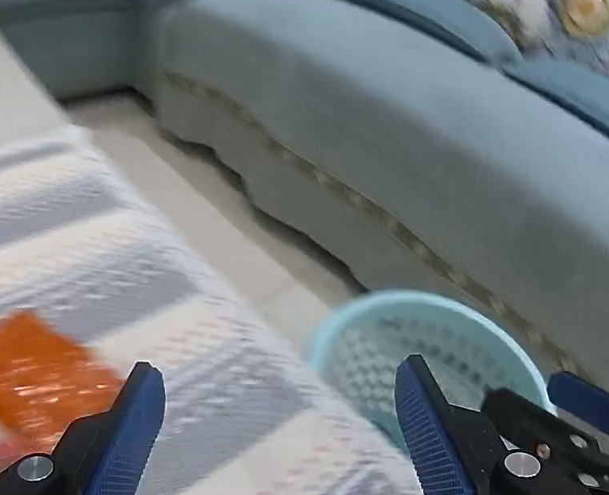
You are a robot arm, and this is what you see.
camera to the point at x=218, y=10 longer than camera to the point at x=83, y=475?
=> yes
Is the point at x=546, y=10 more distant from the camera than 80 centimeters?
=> yes
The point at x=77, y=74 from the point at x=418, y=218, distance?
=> Looks like 100 centimeters.
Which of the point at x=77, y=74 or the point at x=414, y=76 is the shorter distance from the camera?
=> The point at x=414, y=76.
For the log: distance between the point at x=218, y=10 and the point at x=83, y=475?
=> Around 109 centimeters.
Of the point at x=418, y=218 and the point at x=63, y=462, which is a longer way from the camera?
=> The point at x=418, y=218, I'd say.
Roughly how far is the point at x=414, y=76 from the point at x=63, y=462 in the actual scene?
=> Around 88 centimeters.
